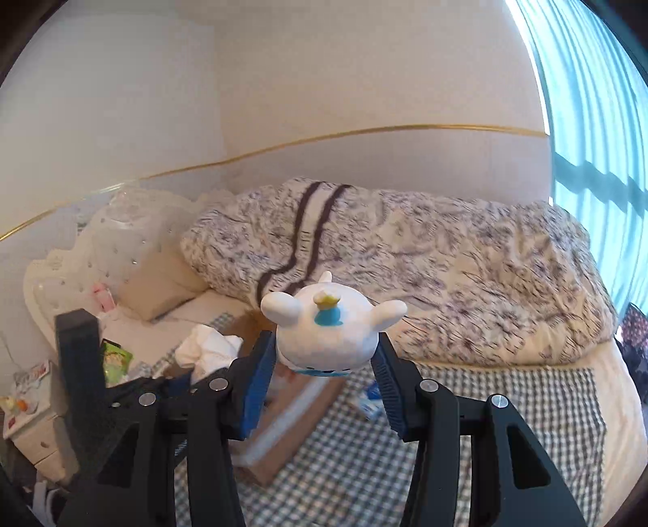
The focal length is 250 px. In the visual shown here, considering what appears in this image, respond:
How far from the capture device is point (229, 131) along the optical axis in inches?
62.23

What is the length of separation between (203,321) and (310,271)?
1.347 feet

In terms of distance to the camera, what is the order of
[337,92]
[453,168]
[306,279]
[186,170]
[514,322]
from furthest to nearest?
[186,170], [337,92], [453,168], [306,279], [514,322]

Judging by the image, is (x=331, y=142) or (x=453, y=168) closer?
(x=453, y=168)

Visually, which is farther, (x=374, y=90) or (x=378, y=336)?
(x=374, y=90)

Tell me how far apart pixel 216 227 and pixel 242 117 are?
1.06 m

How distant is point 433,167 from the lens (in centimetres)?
105.6

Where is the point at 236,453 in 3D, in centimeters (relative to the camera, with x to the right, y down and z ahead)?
(-10.3, 21.4, 22.7)

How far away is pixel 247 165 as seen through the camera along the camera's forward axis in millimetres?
1604

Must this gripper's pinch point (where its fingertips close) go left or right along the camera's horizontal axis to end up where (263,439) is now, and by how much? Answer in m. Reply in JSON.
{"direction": "left", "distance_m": 0.078}

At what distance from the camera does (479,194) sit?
0.99m

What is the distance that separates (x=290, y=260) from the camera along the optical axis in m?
0.91

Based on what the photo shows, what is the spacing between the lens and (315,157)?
4.380 feet

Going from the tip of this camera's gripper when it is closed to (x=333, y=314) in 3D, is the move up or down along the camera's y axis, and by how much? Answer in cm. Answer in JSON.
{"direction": "up", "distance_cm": 2.1}

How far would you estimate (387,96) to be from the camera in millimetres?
1012

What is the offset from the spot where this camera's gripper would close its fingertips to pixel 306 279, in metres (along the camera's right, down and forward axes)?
(-0.055, -0.015, 0.679)

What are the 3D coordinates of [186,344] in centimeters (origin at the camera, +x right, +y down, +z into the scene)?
(-13.4, 7.0, 21.1)

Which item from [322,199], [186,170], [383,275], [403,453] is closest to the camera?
[403,453]

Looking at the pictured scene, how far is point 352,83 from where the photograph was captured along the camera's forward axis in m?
1.06

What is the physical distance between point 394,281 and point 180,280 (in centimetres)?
85.5

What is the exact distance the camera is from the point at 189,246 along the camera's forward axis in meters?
0.97

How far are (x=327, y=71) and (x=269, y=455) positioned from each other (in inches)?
63.73

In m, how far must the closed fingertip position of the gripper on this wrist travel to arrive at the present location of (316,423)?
0.35

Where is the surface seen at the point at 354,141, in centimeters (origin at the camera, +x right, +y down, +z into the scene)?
(16.6, -69.5, 119.5)

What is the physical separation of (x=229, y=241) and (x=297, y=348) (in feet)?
3.02

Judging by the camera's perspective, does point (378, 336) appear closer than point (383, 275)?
Yes

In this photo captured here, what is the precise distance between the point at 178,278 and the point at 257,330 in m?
0.63
